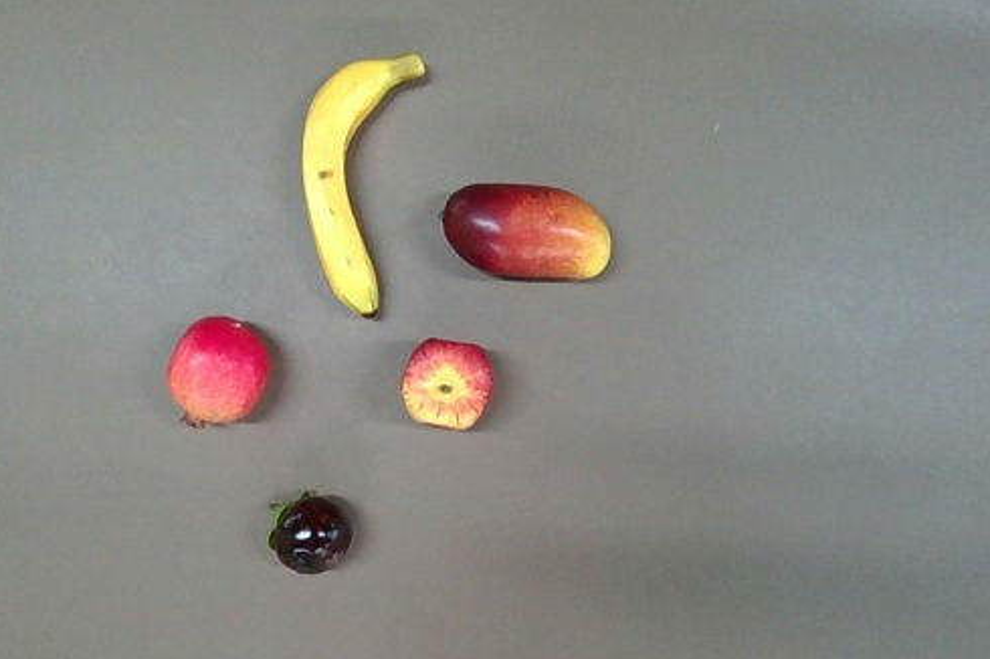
The real-world width of the pink-red round fruit located at [221, 364] is close to 0.073 meters.
The distance between the lens and the apple located at [449, 379] is 0.555 meters.
The distance between the lens and the small dark round fruit located at [310, 536] is 0.596 meters.
In this image, the depth of the banana is roughly 0.567 meters.
